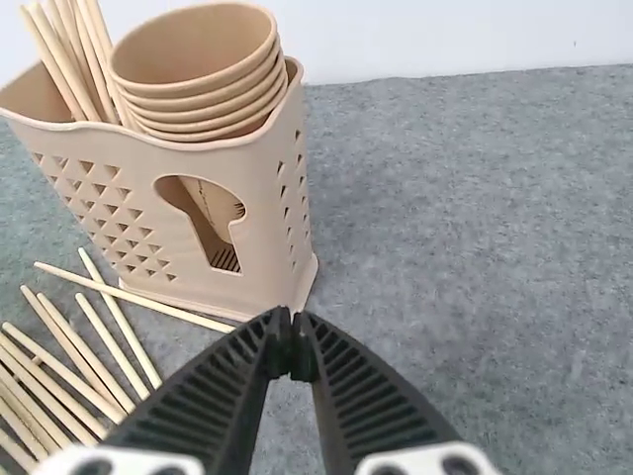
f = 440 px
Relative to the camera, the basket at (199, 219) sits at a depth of 254 millimetres.
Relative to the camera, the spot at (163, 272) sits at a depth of 293 millimetres.
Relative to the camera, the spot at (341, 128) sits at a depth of 456 millimetres.
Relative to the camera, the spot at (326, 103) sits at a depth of 487 millimetres.
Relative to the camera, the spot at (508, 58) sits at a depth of 509 millimetres.
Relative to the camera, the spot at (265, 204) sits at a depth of 221 millimetres.
